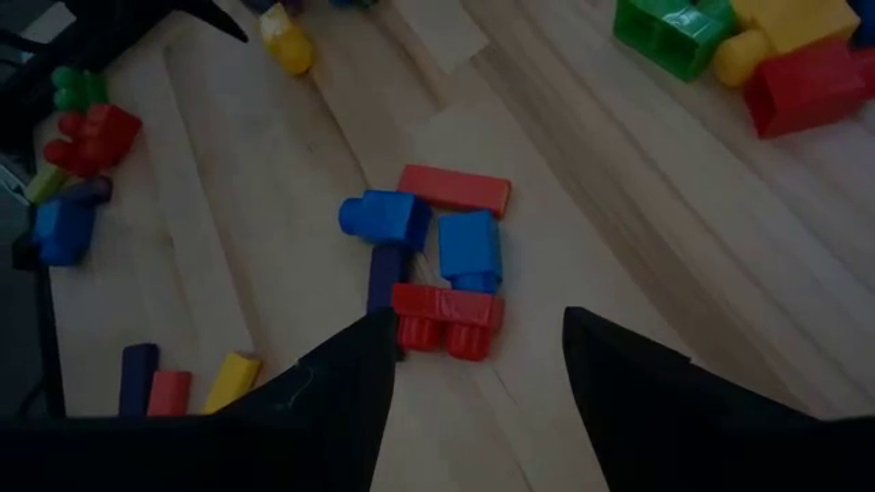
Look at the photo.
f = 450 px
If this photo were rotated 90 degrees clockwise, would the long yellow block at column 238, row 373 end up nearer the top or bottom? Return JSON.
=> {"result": "top"}
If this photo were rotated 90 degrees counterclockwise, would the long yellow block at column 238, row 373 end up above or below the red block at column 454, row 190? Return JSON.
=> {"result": "below"}
